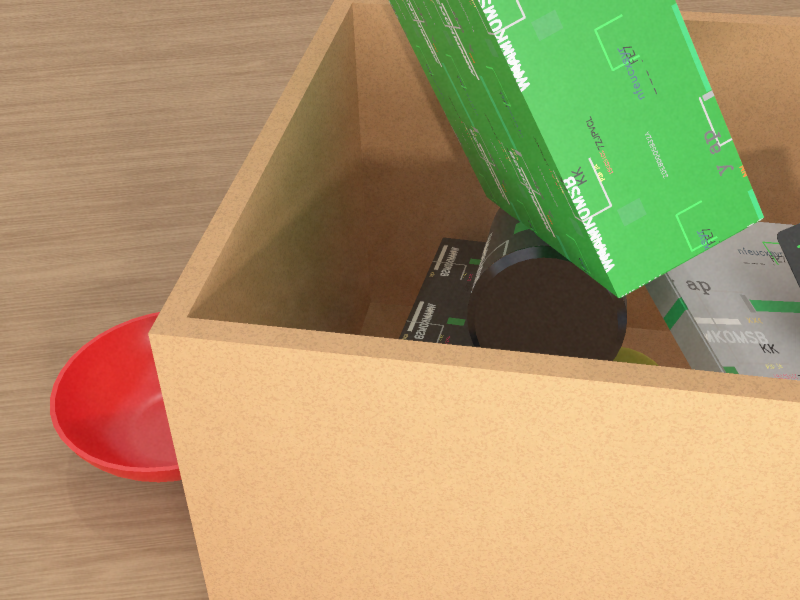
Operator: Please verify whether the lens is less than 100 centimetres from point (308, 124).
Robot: Yes.
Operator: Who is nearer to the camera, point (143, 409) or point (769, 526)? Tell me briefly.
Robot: Point (769, 526), by the look of it.
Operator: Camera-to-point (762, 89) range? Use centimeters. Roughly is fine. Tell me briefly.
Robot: Roughly 61 centimetres from the viewpoint.
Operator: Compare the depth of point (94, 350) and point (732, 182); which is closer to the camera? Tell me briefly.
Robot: Point (732, 182) is nearer the lens.
